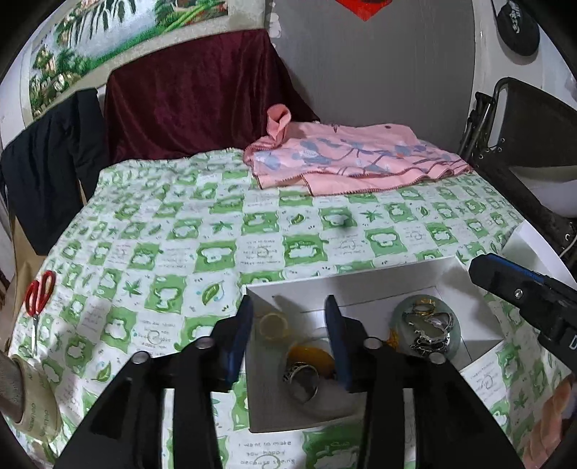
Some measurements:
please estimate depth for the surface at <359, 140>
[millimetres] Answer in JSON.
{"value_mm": 491}
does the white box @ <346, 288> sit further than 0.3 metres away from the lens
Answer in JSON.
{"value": false}
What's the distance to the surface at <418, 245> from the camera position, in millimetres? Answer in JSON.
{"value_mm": 234}
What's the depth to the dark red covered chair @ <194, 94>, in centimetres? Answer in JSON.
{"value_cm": 36.3}
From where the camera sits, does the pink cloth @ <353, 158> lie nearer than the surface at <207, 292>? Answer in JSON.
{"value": false}
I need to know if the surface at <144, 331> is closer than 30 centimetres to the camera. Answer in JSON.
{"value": true}
